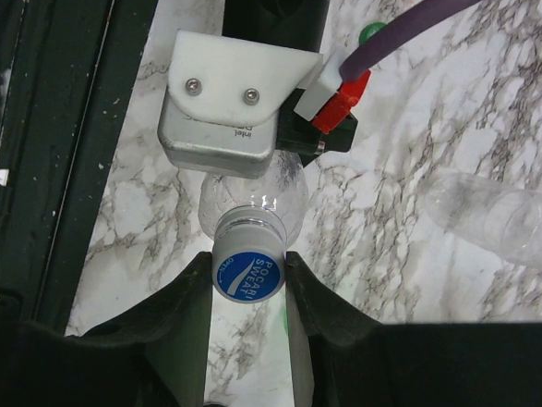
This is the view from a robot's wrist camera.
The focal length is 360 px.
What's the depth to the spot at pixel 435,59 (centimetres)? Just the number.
37.4
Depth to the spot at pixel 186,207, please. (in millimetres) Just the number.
373
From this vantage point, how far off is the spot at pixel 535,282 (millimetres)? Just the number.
478
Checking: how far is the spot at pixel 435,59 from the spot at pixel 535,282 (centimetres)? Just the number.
32.7
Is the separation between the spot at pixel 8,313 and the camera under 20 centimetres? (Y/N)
N.
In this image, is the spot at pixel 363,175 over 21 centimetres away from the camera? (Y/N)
Y.
